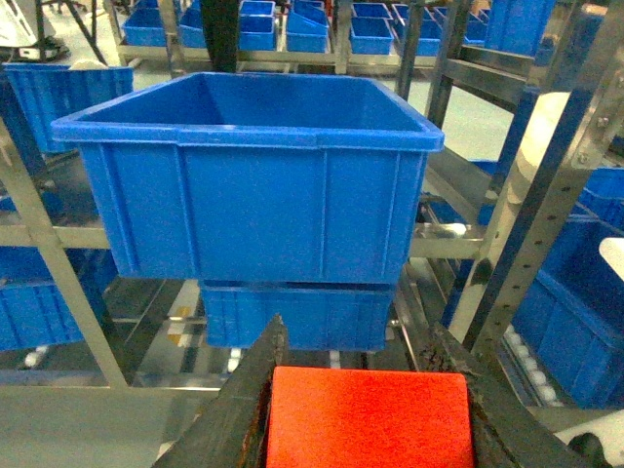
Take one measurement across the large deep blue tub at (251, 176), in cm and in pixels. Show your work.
Physical span ≈ 31.1 cm
Edges: (88, 174), (421, 180)
Apparent span = √((421 - 88)² + (180 - 174)²) = 333 px
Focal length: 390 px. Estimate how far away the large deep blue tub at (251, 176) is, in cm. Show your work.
Depth = focal length × physical span / apparent span = 390 × 31.1 / 333 = 36.4 cm
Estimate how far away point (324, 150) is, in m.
0.341
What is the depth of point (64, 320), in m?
0.854
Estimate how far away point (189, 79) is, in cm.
69.3
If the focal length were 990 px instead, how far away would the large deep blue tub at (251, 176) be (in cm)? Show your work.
Depth = focal length × physical span / apparent span = 990 × 31.1 / 333 = 92.5 cm
